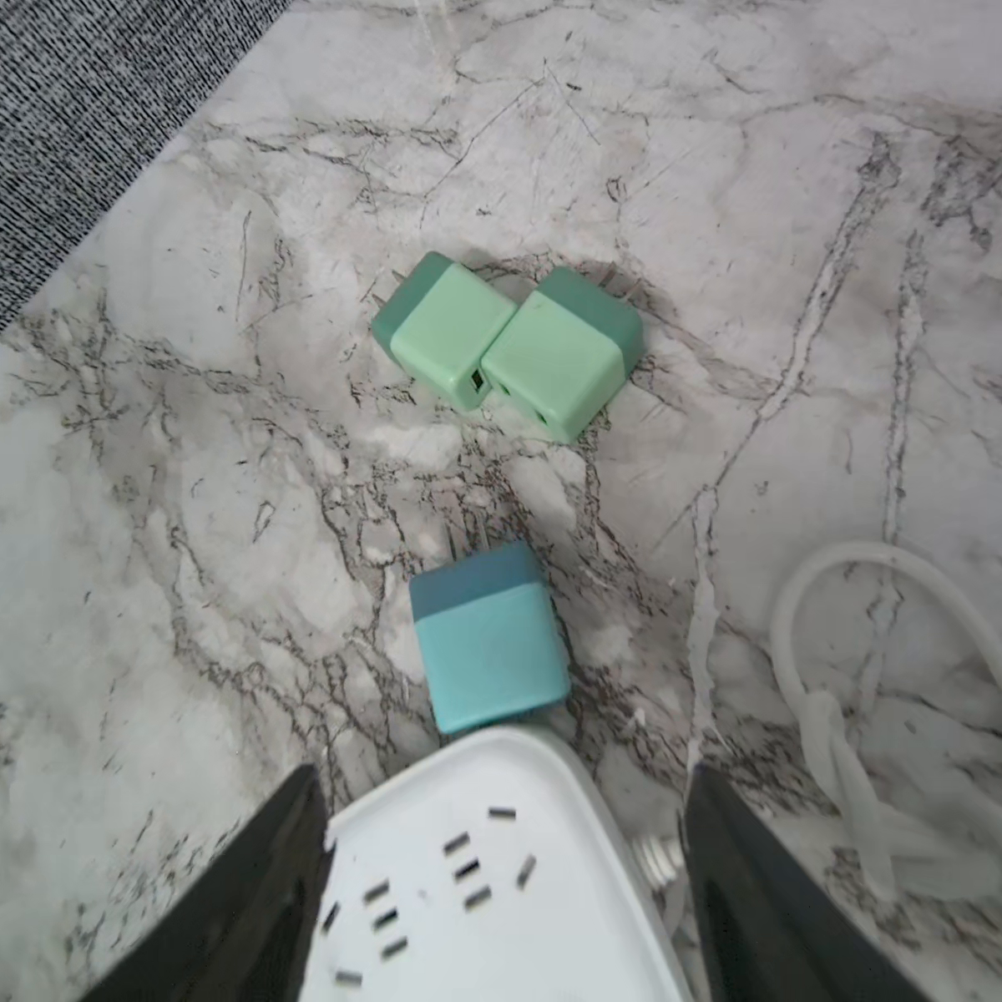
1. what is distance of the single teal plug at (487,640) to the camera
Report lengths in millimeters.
About 168 millimeters.
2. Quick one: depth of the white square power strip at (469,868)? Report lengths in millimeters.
About 145 millimeters.
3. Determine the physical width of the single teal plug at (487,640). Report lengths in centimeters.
About 4.2 centimeters.
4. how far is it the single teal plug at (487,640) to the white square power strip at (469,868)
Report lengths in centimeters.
About 5.5 centimeters.
